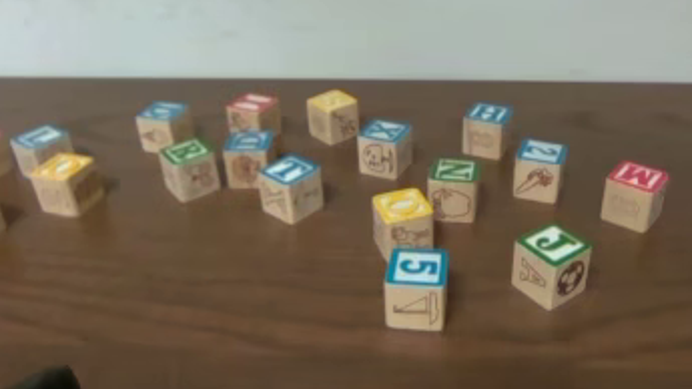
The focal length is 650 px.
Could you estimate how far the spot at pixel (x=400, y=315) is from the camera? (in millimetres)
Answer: roughly 336 mm
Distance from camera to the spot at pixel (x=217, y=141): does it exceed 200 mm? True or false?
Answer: true
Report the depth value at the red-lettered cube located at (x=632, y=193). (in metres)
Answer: roughly 0.385 m
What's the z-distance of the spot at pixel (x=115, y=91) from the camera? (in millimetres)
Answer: roughly 634 mm
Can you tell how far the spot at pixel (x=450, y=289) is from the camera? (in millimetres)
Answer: roughly 364 mm
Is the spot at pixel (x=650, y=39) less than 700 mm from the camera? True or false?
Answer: true
